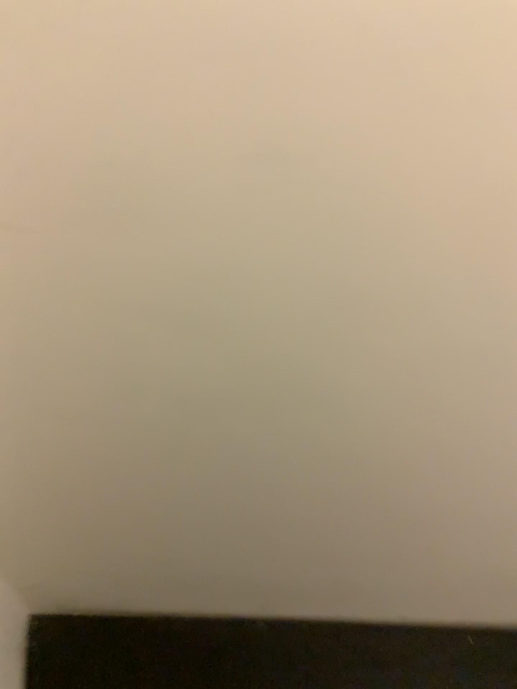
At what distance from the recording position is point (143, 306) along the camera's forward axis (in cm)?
77

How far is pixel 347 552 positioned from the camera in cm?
109

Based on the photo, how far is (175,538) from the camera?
1.11 meters

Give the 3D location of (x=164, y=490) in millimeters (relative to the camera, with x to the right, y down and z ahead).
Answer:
(-163, 268, 1015)

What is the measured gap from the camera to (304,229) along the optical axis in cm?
68

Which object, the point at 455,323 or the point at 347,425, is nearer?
the point at 455,323

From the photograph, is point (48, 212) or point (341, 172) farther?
point (48, 212)

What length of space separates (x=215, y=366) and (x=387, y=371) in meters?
0.24

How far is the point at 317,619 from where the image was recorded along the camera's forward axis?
1.23 m

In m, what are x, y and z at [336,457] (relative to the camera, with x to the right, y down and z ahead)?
(0.13, 0.19, 0.93)

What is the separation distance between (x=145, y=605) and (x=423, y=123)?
114cm

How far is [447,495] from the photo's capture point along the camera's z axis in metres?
0.96

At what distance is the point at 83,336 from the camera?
0.81m

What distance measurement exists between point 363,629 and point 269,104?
3.52 ft

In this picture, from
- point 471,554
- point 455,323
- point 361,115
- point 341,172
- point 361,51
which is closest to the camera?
point 361,51

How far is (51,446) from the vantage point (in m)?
0.97

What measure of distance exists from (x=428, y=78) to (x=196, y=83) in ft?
0.75

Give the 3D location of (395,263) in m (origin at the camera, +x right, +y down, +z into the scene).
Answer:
(0.17, -0.09, 0.70)

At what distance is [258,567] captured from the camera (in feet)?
3.77

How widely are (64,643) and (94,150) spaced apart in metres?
1.09

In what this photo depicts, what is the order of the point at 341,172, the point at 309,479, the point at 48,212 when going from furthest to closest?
the point at 309,479
the point at 48,212
the point at 341,172

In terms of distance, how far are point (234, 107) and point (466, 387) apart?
489 millimetres

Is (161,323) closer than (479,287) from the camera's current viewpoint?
No
